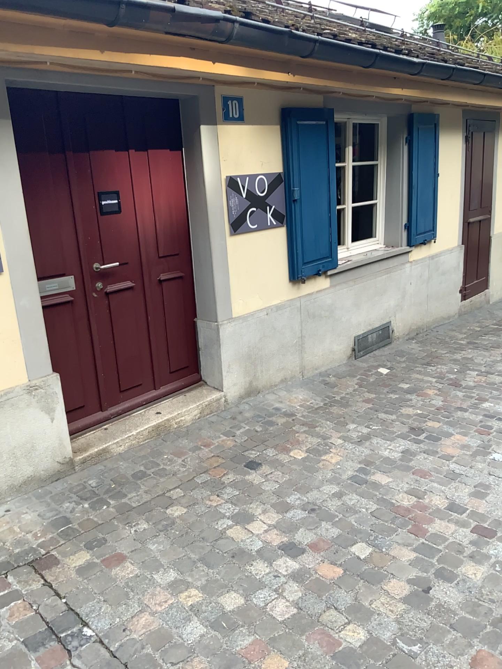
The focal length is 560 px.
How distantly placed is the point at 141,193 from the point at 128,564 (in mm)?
2143

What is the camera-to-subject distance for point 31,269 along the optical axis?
2768 mm

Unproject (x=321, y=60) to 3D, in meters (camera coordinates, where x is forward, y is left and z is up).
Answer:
(3.60, -0.46, 1.72)

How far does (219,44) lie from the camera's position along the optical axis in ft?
9.67

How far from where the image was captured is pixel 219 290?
3.78 meters

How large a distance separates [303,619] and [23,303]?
1902mm

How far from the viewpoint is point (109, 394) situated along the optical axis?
3.51 metres

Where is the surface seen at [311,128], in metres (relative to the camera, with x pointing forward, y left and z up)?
(4.21, -0.46, 1.50)

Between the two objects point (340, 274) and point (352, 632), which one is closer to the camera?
point (352, 632)

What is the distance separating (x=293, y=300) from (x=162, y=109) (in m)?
1.70

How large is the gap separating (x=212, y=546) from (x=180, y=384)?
5.35 ft

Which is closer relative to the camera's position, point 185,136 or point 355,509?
point 355,509

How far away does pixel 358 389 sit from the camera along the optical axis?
437cm

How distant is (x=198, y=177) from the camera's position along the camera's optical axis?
12.1 feet

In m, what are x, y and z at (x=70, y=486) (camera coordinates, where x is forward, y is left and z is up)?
(2.91, 0.93, -0.83)

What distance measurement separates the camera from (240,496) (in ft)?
9.30

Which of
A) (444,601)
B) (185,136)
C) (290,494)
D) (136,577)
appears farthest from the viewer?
(185,136)

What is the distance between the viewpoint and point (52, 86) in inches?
110

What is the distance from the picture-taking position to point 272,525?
2582mm

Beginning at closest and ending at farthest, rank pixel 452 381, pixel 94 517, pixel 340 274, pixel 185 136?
1. pixel 94 517
2. pixel 185 136
3. pixel 452 381
4. pixel 340 274

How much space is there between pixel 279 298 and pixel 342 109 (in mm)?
1828

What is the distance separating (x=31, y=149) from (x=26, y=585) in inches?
79.0

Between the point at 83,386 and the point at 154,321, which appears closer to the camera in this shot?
the point at 83,386
